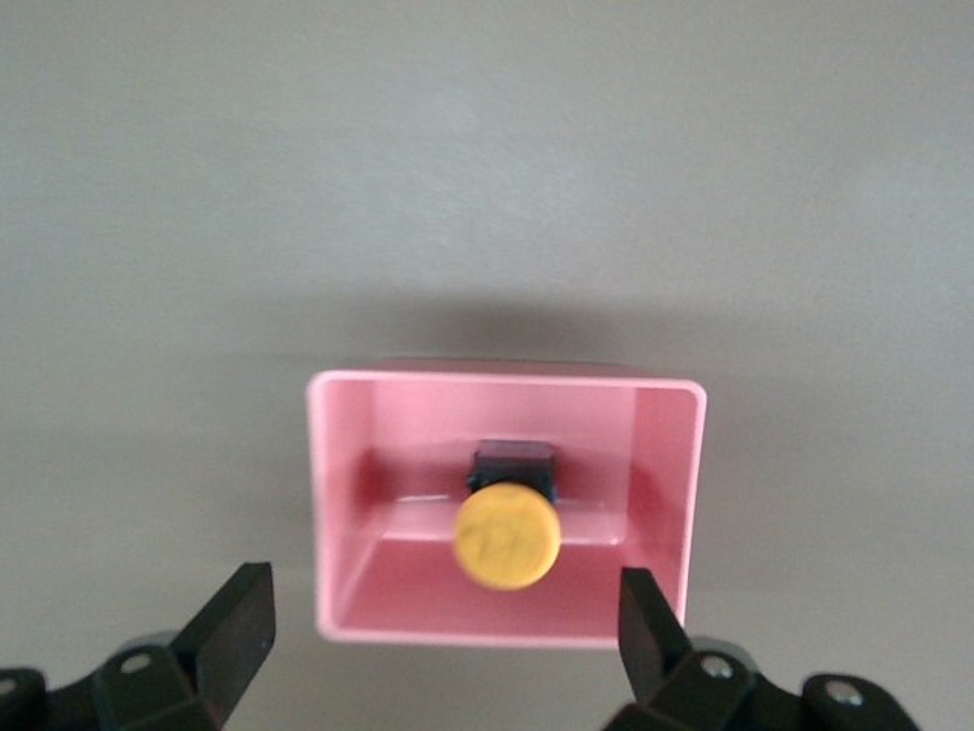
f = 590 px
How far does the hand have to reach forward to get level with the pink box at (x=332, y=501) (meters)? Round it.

0.07 meters

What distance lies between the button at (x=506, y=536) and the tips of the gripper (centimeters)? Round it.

5 centimeters

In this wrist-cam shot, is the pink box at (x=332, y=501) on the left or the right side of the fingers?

left

